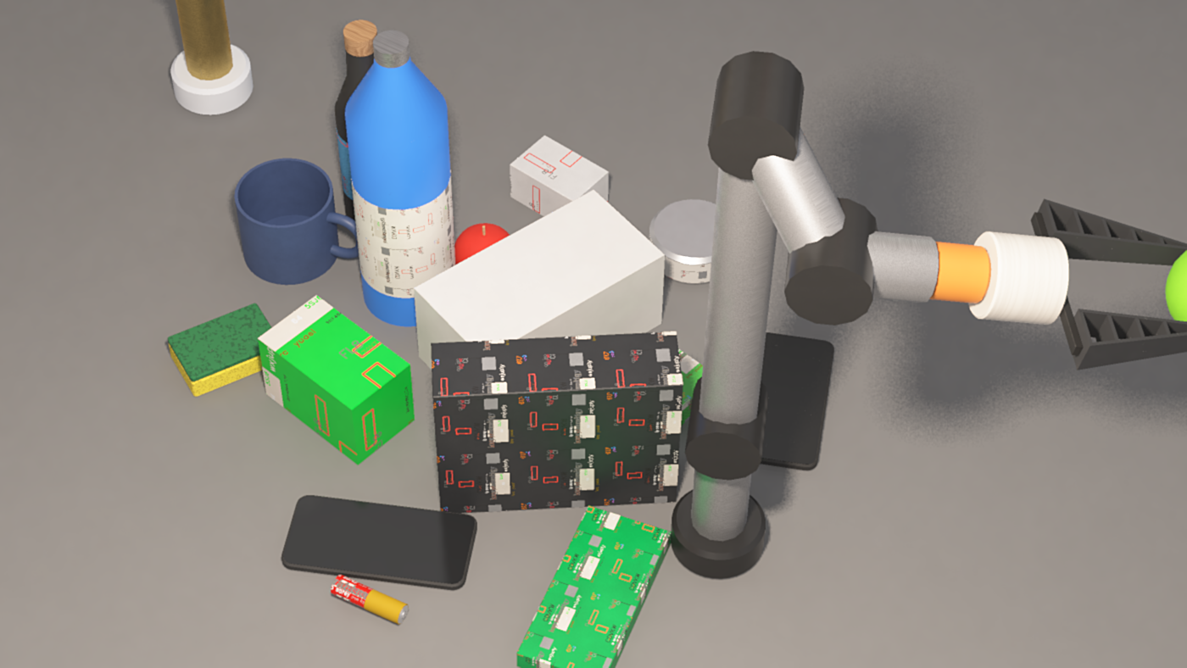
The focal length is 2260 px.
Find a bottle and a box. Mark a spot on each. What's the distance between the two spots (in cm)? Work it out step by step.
Bottle: pixel (399, 180), depth: about 195.5 cm
Box: pixel (548, 282), depth: about 200.8 cm
Difference in the image plane: about 15.5 cm
Depth difference = 200.8 - 195.5 = 5.3 cm
Total distance = sqrt(difference in the image plane^2 + depth difference^2) = sqrt(15.5^2 + 5.3^2) = 16.4 cm
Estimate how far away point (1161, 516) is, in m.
1.963
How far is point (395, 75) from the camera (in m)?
1.901
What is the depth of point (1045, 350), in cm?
208.7
